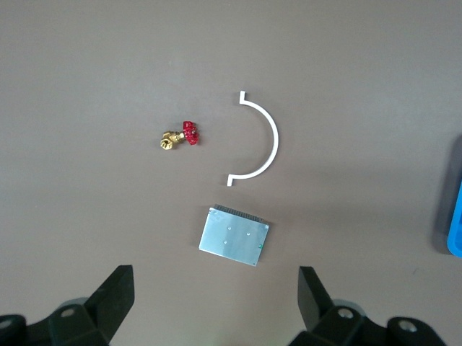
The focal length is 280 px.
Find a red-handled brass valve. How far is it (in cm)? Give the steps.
Location: (190, 133)
Edges: (162, 138), (198, 131)
Size in pixels = sqrt((198 - 162)^2 + (138 - 131)^2) = 37 px
Real size: about 7.5 cm
Depth = focal length * real size / size in pixels = 280 * 7.5 / 37 = 56.8 cm
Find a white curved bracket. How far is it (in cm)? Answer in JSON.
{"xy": [242, 101], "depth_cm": 56.7}
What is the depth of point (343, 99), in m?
0.570
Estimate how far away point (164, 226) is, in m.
0.642
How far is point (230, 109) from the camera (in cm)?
59.0
